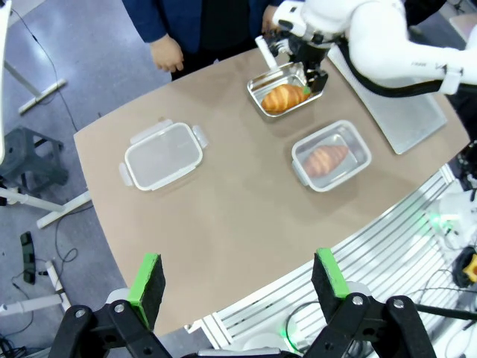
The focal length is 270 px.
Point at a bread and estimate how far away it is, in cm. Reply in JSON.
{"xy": [284, 97], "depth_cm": 66.4}
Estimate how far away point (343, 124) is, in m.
0.639
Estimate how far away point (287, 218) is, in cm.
64.2
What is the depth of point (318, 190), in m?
0.599
